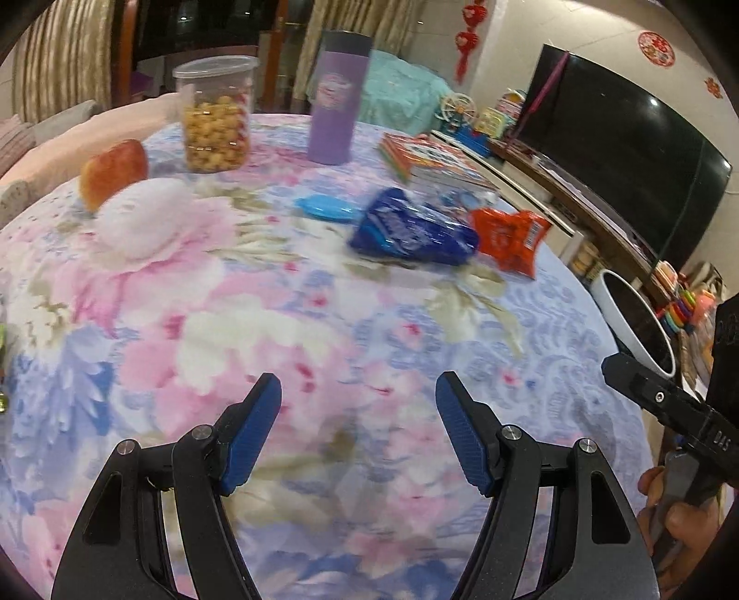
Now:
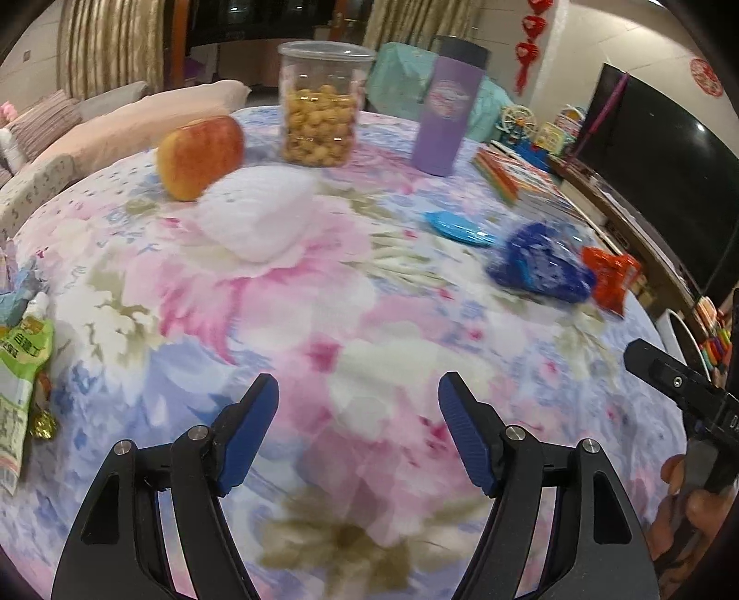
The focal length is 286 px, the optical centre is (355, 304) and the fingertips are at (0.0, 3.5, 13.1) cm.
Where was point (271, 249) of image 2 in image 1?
[148, 247]
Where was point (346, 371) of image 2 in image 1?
[189, 337]
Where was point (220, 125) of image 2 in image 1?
[122, 149]
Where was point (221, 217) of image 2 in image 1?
[109, 227]
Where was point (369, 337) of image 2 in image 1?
[212, 309]
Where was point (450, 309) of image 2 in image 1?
[293, 280]
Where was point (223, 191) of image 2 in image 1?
[111, 206]
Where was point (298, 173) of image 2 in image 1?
[169, 182]
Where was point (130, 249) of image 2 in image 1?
[57, 260]
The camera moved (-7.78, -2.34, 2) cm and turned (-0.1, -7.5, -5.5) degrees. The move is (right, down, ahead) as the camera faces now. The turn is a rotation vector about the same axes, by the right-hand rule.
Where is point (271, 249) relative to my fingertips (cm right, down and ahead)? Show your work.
In image 1: (148, 247)
Lens distortion: too large to triangulate
Depth: about 17.9 cm
Right of the camera: about -5.5 cm
Down from the camera: about -3.6 cm
From the fingertips = (right, down, depth) - fingertips = (-5.5, -3.6, 17.9) - (0.0, 3.5, 13.1) = (-5.5, -7.1, 4.8) cm
Between the fingers? no
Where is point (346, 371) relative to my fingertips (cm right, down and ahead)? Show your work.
In image 1: (189, 337)
Lens distortion: too large to triangulate
Depth: about 14.6 cm
Right of the camera = (x - centre x) * depth / focal length = (346 - 355) * 14.6 / 286 = -0.5 cm
Down from the camera = (y - centre y) * depth / focal length = (371 - 304) * 14.6 / 286 = 3.4 cm
From the fingertips = (right, down, depth) - fingertips = (-0.5, 3.4, 14.6) - (0.0, 3.5, 13.1) = (-0.5, -0.1, 1.5) cm
Between the fingers? maybe
